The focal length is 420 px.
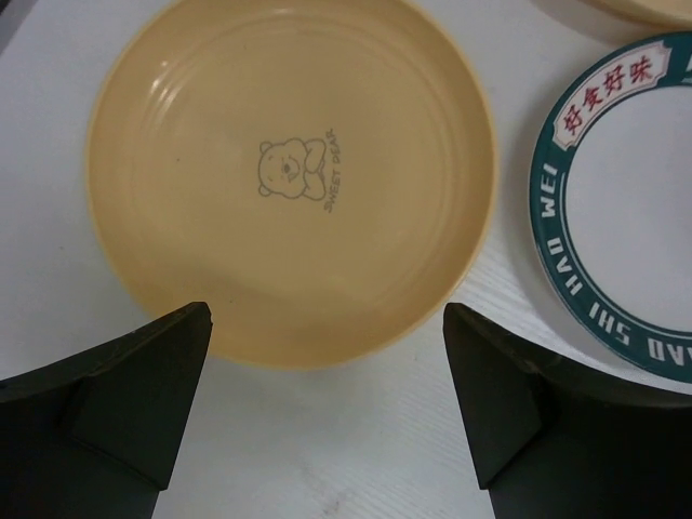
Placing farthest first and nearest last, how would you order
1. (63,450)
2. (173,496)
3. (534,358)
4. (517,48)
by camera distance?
(517,48) → (173,496) → (534,358) → (63,450)

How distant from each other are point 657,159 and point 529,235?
8.3cm

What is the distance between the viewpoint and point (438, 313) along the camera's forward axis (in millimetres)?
222

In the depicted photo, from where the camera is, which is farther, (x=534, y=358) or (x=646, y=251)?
(x=646, y=251)

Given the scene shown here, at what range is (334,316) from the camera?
0.21 metres

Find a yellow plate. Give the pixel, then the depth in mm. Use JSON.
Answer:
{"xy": [291, 174], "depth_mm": 227}

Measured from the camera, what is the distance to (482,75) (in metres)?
0.23

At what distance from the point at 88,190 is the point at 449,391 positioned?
0.21m

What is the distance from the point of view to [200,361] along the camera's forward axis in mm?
139

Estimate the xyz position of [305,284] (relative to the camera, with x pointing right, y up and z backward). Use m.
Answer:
(-0.023, -0.010, -0.222)

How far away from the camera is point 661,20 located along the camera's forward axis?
22.2 cm

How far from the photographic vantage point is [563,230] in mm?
219

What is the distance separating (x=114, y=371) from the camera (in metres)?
0.09

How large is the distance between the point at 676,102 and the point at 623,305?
0.12 metres

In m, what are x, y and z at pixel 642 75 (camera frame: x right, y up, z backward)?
(0.157, 0.102, -0.223)

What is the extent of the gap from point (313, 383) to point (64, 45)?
0.756 ft

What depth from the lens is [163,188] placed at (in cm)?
22.5

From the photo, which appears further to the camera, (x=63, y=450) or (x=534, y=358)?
(x=534, y=358)
